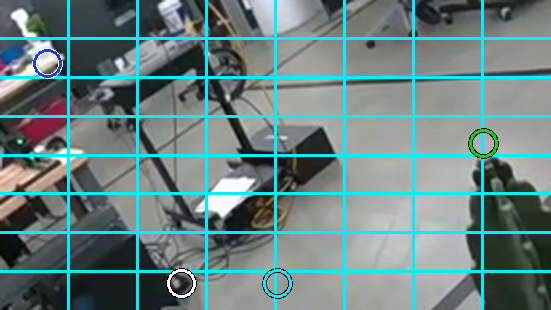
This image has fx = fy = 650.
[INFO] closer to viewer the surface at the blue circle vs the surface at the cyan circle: surface at the cyan circle
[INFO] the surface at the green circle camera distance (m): 3.0
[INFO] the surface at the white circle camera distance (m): 3.0
